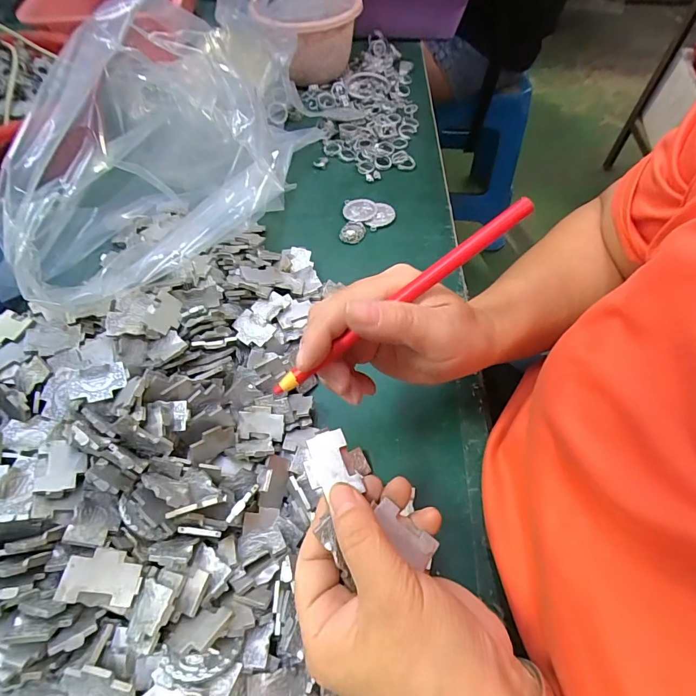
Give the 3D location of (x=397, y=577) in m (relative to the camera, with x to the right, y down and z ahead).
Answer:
(0.020, 0.092, 0.164)

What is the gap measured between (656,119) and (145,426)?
5.014 ft

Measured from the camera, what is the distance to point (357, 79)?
22.00 inches

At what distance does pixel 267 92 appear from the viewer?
52.9cm

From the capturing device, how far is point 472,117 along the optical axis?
98.5 cm

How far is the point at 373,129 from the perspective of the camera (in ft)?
1.689

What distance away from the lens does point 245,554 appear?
0.231m

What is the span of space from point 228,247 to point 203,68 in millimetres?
143

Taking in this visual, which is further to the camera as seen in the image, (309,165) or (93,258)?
(309,165)

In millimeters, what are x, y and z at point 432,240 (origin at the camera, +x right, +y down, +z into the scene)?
(88, -112, 423)

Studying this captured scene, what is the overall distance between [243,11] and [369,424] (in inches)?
18.72

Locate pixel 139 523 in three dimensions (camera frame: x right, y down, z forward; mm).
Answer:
(-121, 102, 236)

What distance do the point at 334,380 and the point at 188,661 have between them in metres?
0.150

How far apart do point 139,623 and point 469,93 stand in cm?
106.8

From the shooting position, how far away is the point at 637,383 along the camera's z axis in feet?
0.596

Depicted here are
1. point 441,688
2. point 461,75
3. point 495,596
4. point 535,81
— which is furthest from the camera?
point 535,81

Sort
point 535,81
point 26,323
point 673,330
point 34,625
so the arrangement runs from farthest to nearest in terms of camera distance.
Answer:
point 535,81 > point 26,323 > point 34,625 > point 673,330

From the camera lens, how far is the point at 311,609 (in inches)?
7.02

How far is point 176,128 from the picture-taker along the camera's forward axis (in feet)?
1.484

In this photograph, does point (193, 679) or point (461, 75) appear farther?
point (461, 75)

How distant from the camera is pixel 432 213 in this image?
0.444 meters

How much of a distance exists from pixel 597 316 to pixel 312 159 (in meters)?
0.406

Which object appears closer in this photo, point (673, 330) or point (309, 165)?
point (673, 330)
